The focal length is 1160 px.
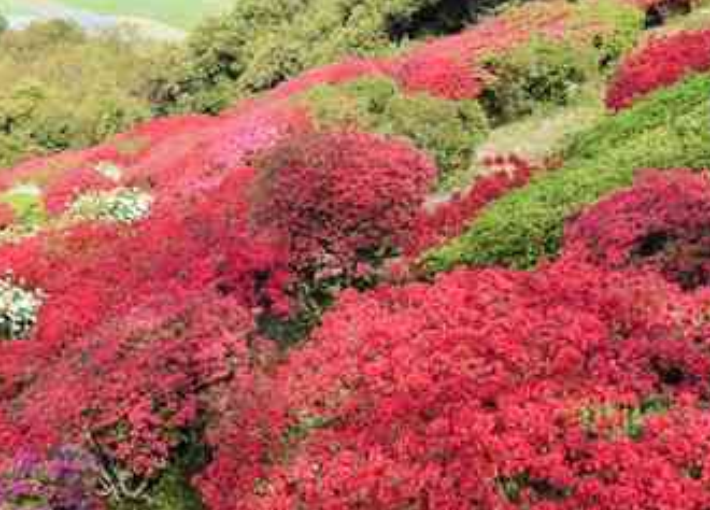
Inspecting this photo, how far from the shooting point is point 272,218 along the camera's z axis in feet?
33.8

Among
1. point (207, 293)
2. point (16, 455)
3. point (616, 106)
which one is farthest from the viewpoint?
point (616, 106)

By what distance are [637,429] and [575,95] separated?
14.2 meters

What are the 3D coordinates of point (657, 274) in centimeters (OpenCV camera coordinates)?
(151, 11, 610)

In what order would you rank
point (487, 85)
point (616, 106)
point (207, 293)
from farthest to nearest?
point (487, 85), point (616, 106), point (207, 293)

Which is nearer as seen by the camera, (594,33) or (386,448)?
(386,448)

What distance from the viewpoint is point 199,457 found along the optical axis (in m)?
8.04

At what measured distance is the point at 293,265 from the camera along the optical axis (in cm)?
1022

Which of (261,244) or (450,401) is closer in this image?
(450,401)

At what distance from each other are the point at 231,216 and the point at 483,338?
19.0 ft

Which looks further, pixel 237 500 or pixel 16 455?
pixel 16 455

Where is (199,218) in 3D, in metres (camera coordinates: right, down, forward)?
(-1.54, -0.36, 11.45)

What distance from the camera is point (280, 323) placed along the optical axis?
10367 mm

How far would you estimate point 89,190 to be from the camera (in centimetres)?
1861

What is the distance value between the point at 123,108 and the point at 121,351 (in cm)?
4988

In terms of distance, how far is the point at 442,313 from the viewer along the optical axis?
570 cm

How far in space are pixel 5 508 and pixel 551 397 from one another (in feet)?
10.8

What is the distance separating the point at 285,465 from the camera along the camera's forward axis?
4.99m

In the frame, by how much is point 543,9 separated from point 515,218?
650 inches

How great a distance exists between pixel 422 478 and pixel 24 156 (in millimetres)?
47257

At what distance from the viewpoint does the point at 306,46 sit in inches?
1888

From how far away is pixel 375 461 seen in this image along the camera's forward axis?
454 centimetres

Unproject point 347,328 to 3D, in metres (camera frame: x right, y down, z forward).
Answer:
(-0.04, 0.37, 5.93)
